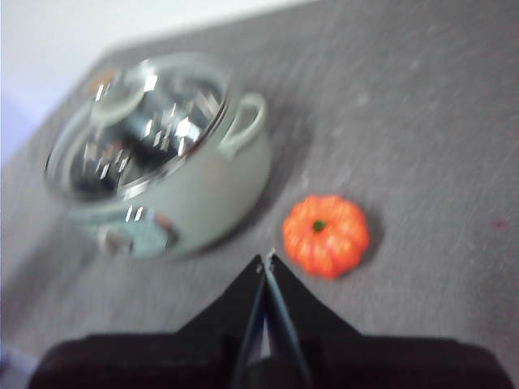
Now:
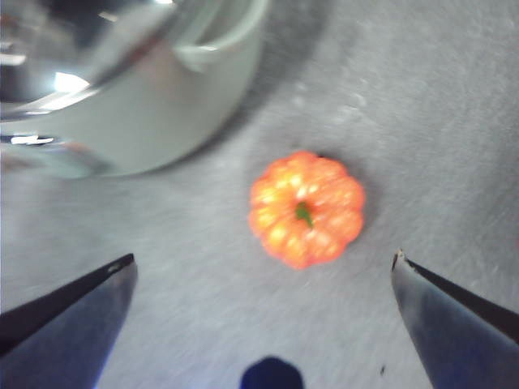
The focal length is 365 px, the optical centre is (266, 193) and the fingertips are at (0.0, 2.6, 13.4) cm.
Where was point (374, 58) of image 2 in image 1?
[349, 147]
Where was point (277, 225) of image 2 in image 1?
[304, 241]
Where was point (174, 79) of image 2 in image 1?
[218, 165]
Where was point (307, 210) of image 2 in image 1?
[321, 224]
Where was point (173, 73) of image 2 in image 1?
[217, 161]
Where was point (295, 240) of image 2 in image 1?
[318, 247]
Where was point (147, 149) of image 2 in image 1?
[205, 218]
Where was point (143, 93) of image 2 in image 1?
[199, 173]
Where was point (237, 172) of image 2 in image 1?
[271, 235]
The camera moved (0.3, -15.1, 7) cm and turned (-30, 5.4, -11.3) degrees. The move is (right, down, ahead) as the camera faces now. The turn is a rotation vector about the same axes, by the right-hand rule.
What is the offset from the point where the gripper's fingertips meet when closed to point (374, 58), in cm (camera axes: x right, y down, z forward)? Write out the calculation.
Match in image 1: (349, 147)
Lens distortion: small
With the camera's turn undone = (349, 147) rotated by (30, -5.4, 11.3) degrees = (358, -59)
Shift in y = -59 − 58 = -117 px
Pixels from centre = -59 − 193 = -252 px
Depth = (focal length × move down − pixels from centre × move ahead) / shift = (365 × (-15.1) − (-252) × 7) / (-117) = (-5511.5 − (-1764)) / (-117) = -3747.5 / (-117) = 32.0 cm
Right of the camera = (x − centre x) × depth / focal length = (374 − 266) × 32.0 / 365 = 9.5 cm
Down from the camera = (y − centre y) × depth / focal length = (58 − 193) × 32.0 / 365 = -11.8 cm
From the fingertips = (right, down, depth) − fingertips = (9.5, -11.8, 32.0) − (0.0, 2.6, 13.4) = (9.5, -14.4, 18.6) cm
If I closed now, would that point be between the fingertips? no
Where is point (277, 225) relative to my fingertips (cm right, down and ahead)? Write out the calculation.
Match in image 1: (304, 241)
Lens distortion: small
With the camera's turn undone = (304, 241) rotated by (30, -5.4, 11.3) degrees = (280, 47)
Shift in y = 47 − 225 = -178 px
Pixels from centre = 47 − 193 = -146 px
Depth = (focal length × move down − pixels from centre × move ahead) / shift = (365 × (-15.1) − (-146) × 7) / (-178) = (-5511.5 − (-1022)) / (-178) = -4489.5 / (-178) = 25.2 cm
Right of the camera = (x − centre x) × depth / focal length = (277 − 266) × 25.2 / 365 = 0.8 cm
Down from the camera = (y − centre y) × depth / focal length = (225 − 193) × 25.2 / 365 = 2.2 cm
From the fingertips = (right, down, depth) − fingertips = (0.8, 2.2, 25.2) − (0.0, 2.6, 13.4) = (0.8, -0.4, 11.8) cm
If I closed now, would that point be between the fingertips? no
